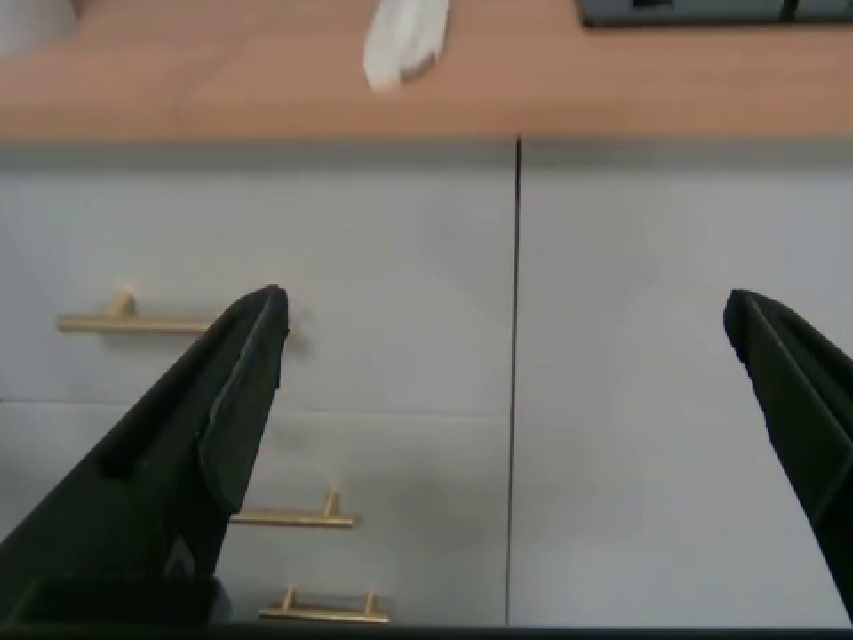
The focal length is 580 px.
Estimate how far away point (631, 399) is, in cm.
49.0
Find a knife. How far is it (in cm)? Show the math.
Location: (406, 41)
Endpoints: (363, 46), (443, 46)
Size in the image = 443 - 363 = 80 px
Real size ~ 3.9 cm
Distance = focal length * real size / size in the image = 580 * 3.9 / 80 = 28.3 cm
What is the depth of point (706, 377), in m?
0.465
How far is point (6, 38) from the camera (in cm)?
32.2
